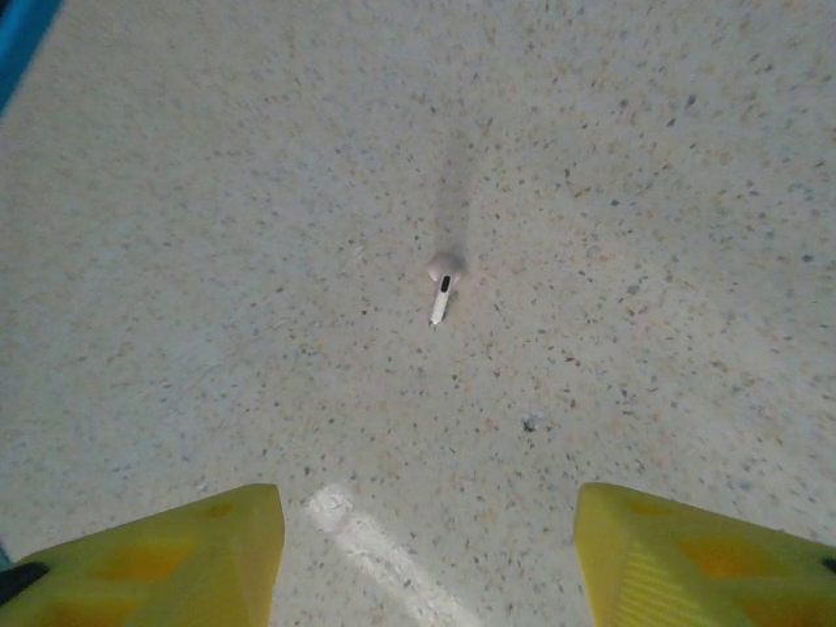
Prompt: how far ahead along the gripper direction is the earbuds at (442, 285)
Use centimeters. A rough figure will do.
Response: 15 centimeters.

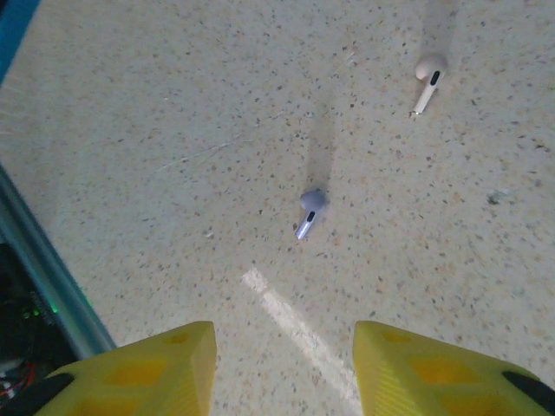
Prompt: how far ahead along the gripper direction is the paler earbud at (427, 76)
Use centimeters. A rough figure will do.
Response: 13 centimeters.

